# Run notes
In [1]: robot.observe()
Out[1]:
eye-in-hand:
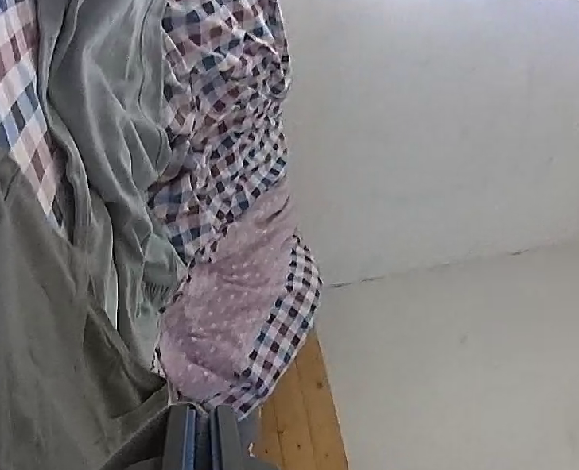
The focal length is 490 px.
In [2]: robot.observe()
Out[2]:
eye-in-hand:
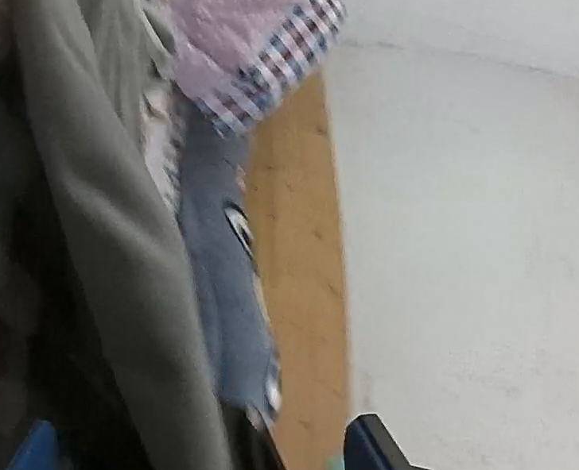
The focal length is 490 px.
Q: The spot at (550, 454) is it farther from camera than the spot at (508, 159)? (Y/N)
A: N
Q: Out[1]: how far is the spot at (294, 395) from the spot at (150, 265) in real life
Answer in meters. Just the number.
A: 0.98
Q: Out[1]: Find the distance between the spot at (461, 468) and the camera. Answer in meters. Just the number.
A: 1.36
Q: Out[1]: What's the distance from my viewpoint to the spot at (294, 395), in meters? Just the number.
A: 1.53
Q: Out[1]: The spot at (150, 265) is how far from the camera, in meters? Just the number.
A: 0.70
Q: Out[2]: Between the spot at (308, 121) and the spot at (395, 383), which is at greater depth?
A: spot at (308, 121)
